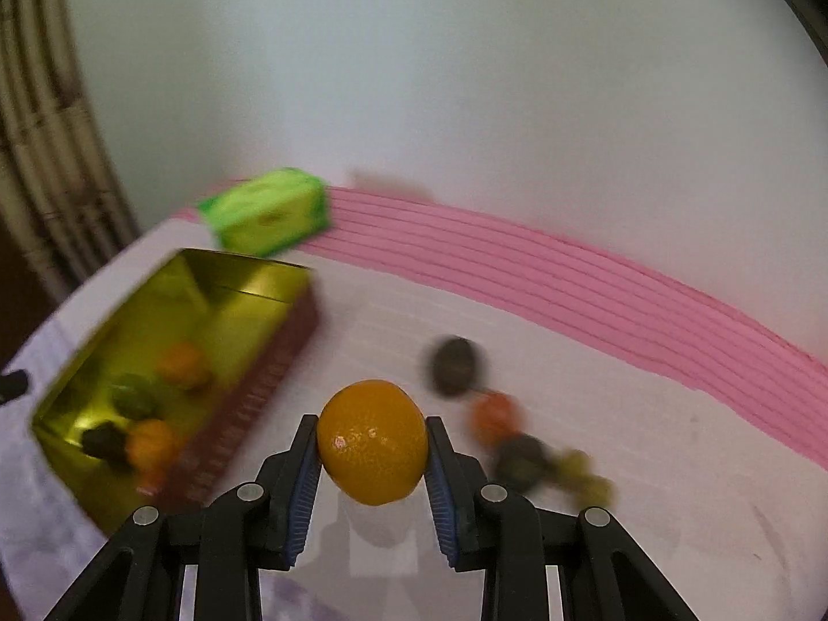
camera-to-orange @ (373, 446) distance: 9.9 cm.
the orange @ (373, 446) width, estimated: 3.4 cm.
